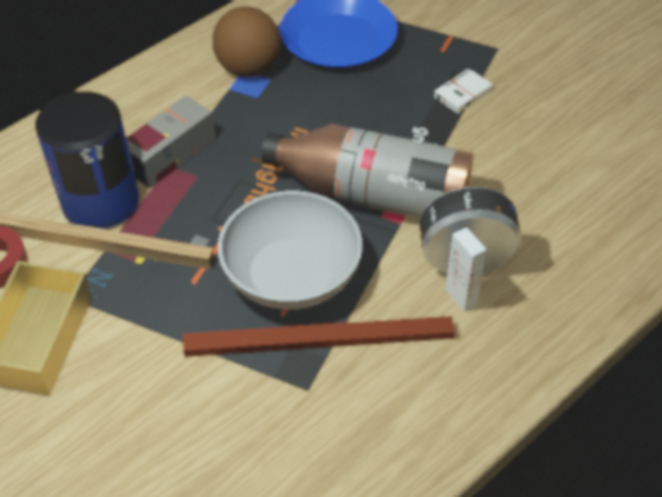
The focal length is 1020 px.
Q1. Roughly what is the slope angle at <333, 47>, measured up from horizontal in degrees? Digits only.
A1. 0

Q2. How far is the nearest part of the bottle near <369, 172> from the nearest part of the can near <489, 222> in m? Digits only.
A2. 0.009

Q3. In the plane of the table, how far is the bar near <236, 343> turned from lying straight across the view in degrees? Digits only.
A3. 4

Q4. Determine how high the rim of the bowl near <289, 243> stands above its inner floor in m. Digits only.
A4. 0.036

